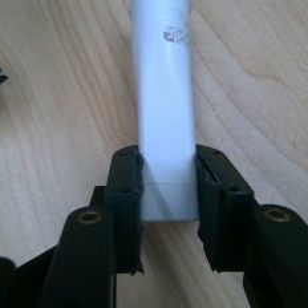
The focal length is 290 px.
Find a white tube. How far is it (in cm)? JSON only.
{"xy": [164, 89], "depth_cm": 8.5}
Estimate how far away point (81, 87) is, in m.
0.126
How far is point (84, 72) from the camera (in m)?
0.128
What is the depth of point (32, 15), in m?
0.135
